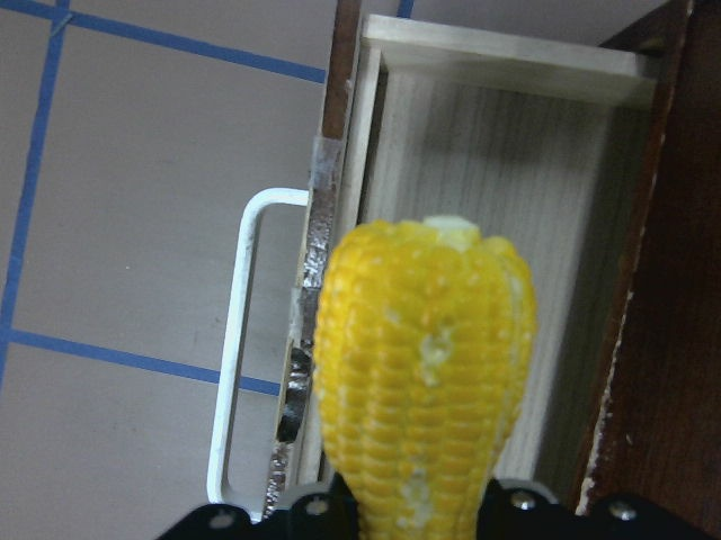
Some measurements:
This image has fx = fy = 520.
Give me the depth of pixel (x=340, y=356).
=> Its depth is about 11.3 cm.
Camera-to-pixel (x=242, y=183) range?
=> It's 39.5 cm away.
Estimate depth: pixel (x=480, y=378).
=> Roughly 10.8 cm.
